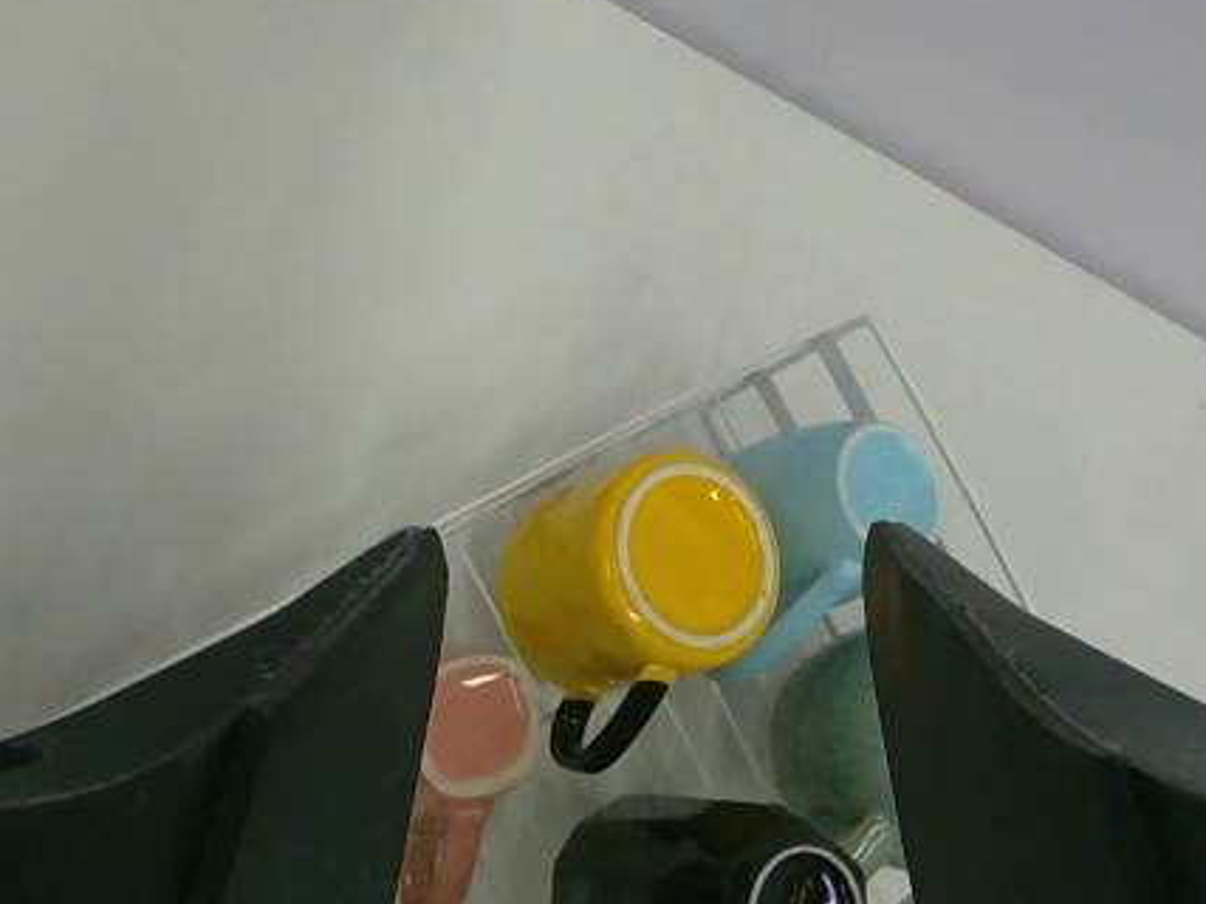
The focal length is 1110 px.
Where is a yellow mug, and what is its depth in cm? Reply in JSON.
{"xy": [639, 580], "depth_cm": 39.2}
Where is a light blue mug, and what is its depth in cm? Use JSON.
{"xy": [828, 481], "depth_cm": 43.2}
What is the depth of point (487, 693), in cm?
35.1
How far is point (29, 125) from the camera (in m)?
0.462
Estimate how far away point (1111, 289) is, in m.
0.822
